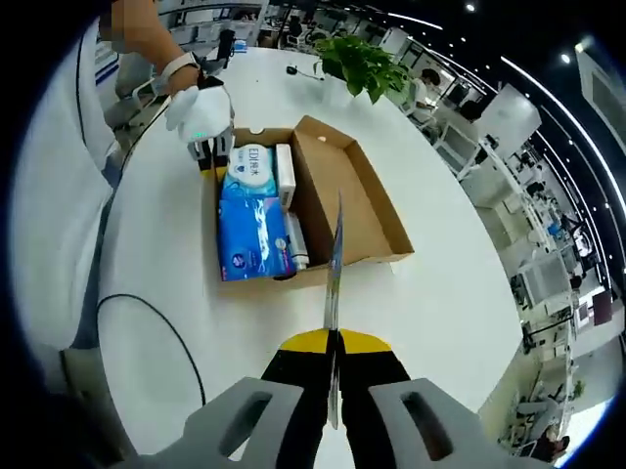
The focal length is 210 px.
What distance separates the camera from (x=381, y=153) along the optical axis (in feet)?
2.051

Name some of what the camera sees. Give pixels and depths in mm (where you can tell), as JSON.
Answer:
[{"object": "box", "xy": [372, 215], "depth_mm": 390}, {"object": "thin sheet", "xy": [335, 264]}, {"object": "soft packs", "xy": [252, 220], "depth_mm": 278}, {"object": "cable", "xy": [156, 312]}]

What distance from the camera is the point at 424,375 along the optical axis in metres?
0.302

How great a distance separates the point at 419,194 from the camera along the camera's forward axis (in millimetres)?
580

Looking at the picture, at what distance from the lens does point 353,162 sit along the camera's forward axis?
0.449 metres

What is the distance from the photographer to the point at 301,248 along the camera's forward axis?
315mm

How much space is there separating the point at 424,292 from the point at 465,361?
22.1cm

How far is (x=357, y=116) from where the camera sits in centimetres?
72.9

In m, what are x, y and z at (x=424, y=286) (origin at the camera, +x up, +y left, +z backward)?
(-0.108, -0.213, -0.408)

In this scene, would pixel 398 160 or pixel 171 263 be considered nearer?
pixel 171 263

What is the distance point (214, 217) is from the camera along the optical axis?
0.321 m

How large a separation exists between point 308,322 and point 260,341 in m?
0.078

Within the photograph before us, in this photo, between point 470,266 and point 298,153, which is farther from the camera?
point 470,266

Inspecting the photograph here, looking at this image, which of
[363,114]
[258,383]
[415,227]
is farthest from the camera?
[363,114]

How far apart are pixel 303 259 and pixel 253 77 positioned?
881mm

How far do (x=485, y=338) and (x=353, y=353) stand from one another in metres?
0.589

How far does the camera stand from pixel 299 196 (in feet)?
1.125

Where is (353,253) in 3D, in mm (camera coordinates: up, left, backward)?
(-23, -38, -292)
